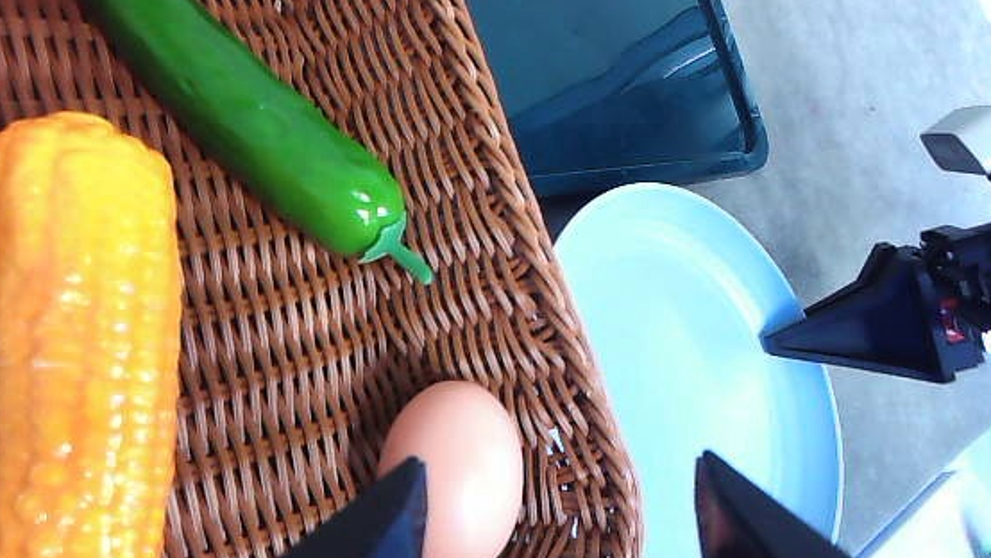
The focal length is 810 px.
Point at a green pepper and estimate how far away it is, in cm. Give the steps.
Position in the image: (260, 129)
Endpoints: (177, 117), (249, 50)
Span in pixels = sqrt((249 - 177)**2 + (117 - 50)**2) = 98 px
True span ~ 2.9 cm
Distance = focal length * true span / span in pixels = 810 * 2.9 / 98 = 24.0 cm
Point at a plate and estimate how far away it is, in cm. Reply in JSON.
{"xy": [678, 294], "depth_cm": 40.2}
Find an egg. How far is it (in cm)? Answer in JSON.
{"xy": [455, 424], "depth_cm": 24.1}
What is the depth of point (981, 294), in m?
0.359
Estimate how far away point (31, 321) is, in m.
0.171
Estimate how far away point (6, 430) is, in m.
0.165
